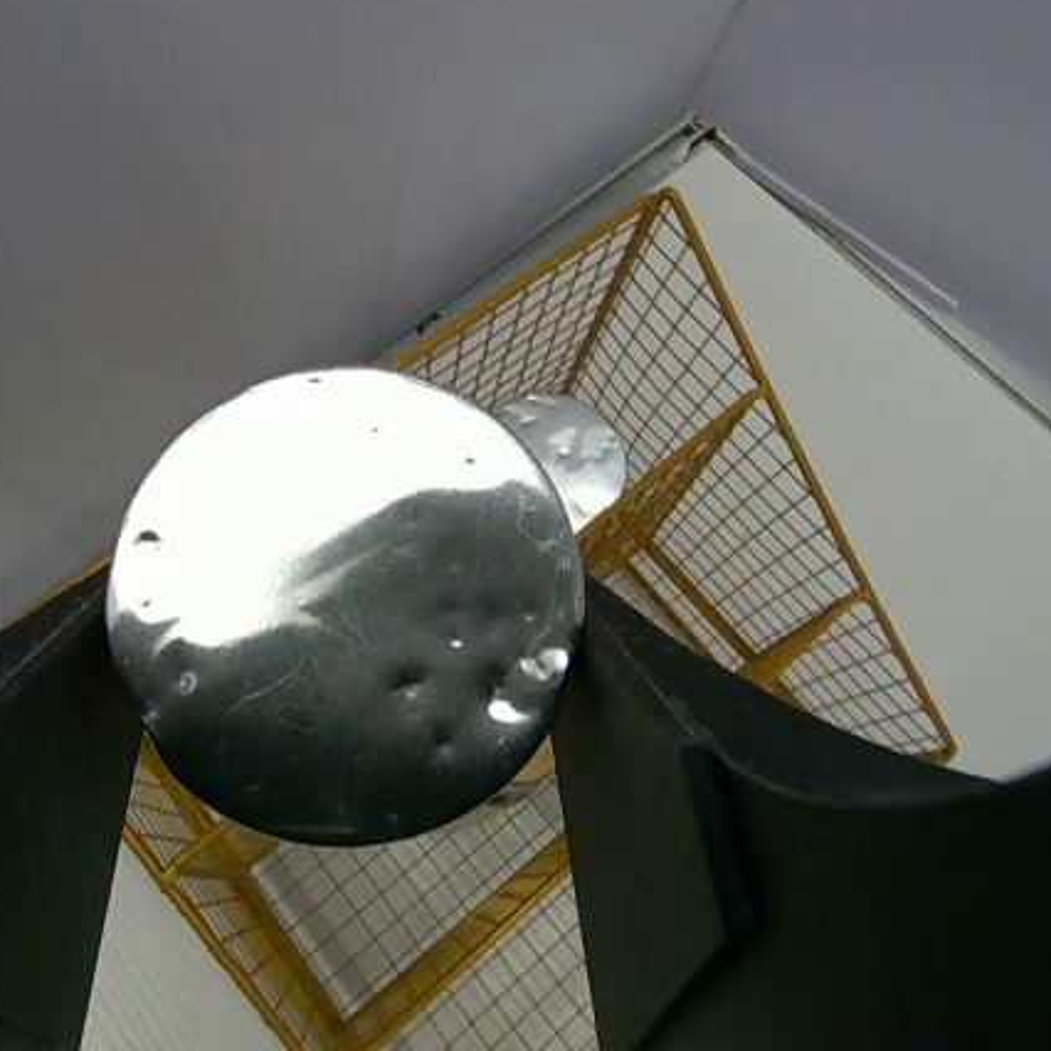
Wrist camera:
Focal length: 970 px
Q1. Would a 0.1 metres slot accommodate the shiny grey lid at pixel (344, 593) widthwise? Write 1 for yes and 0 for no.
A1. 1

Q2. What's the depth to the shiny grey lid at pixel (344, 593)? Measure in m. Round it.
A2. 0.11

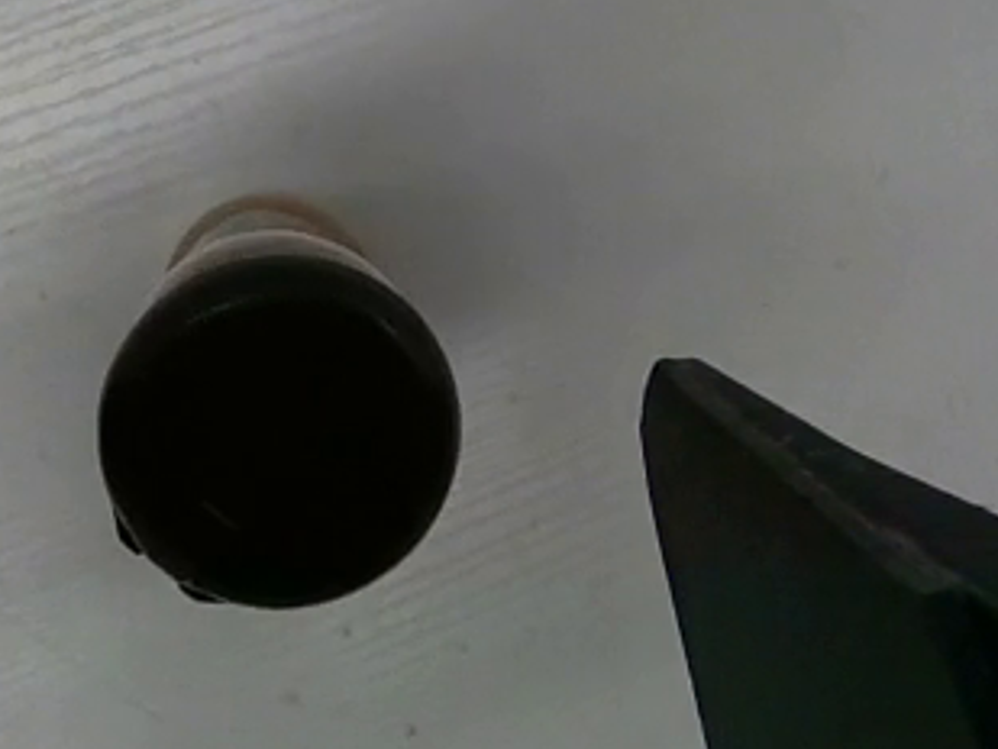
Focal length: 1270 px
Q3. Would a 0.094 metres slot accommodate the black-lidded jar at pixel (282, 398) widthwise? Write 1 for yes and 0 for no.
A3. 1

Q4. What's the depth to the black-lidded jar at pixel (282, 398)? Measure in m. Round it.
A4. 0.14

